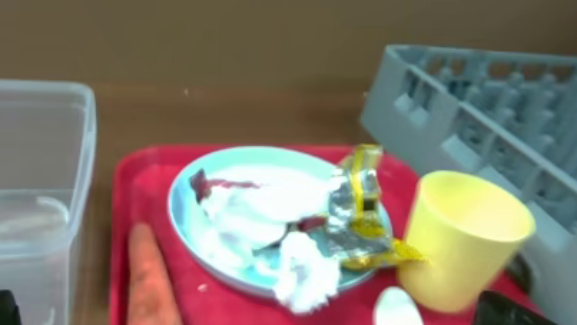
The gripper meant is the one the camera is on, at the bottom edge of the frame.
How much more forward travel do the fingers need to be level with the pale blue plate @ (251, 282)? 6.8 in.
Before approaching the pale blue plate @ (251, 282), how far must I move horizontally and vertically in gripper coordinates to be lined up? 0.1 in right / 5.8 in down.
